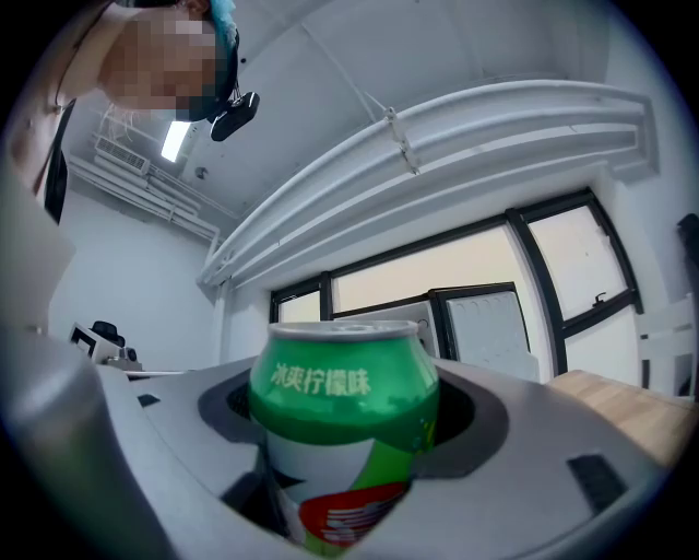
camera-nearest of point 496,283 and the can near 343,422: the can near 343,422
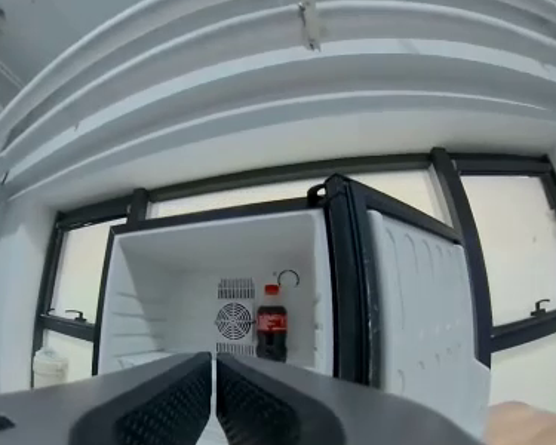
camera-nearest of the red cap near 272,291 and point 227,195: the red cap near 272,291
